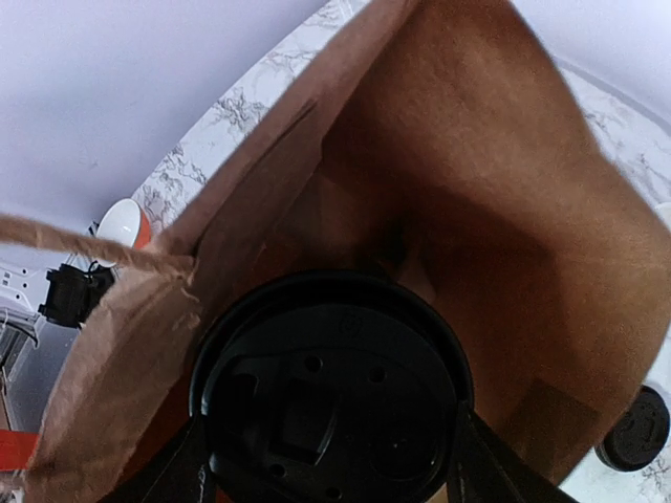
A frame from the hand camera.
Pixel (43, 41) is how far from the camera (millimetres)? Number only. 378
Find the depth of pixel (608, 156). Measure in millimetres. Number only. 349
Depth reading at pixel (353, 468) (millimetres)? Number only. 86
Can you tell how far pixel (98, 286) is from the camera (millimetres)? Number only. 523
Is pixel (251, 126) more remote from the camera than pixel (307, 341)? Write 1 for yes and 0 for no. 1
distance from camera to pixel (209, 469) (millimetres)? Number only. 78
